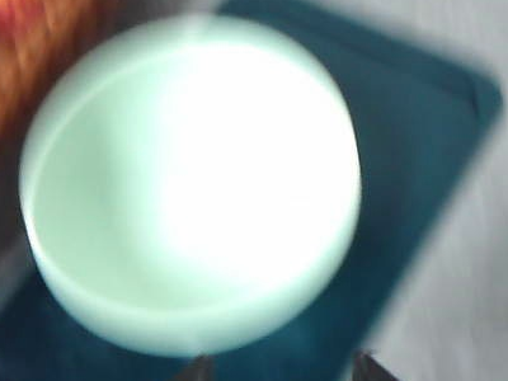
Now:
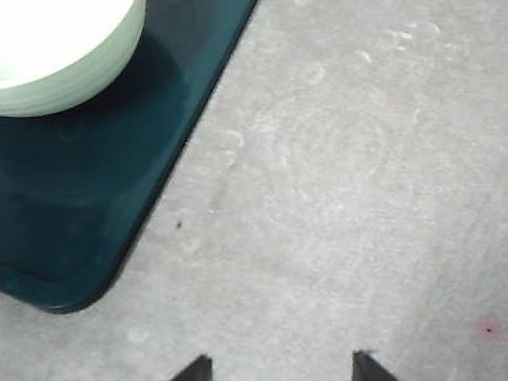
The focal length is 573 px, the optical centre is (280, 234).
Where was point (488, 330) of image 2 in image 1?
out of view
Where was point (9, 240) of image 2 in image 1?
out of view
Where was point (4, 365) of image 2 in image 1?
out of view
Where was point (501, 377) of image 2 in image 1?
out of view
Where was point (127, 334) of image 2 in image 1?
out of view
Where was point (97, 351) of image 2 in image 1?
out of view
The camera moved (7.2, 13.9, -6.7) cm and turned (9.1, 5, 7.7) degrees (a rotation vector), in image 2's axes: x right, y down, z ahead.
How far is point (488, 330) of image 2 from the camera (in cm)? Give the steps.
In image 1: out of view, so can't triangulate
Depth by eye ≈ 26.3 cm
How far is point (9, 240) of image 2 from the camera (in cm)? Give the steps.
In image 1: out of view, so can't triangulate
Depth by eye ≈ 29.2 cm
